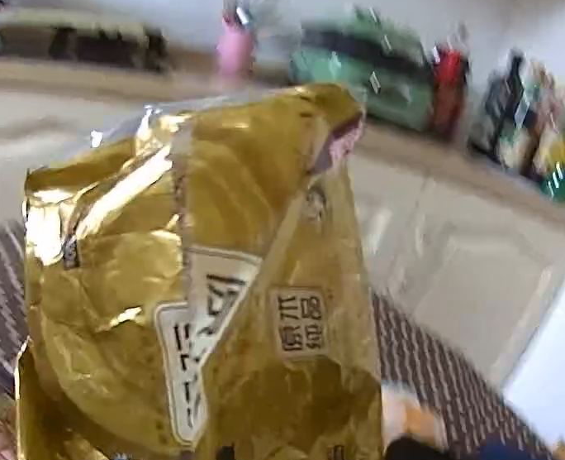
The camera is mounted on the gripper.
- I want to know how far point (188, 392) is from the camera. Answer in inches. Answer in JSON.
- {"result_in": 4.5}
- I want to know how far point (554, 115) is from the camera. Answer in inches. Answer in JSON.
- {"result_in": 39.0}
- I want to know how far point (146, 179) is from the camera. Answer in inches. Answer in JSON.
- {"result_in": 5.1}
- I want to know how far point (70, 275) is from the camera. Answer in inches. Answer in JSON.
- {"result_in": 5.0}
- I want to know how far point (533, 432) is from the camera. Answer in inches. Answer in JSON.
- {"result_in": 11.8}
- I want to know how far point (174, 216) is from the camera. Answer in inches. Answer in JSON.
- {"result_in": 4.9}
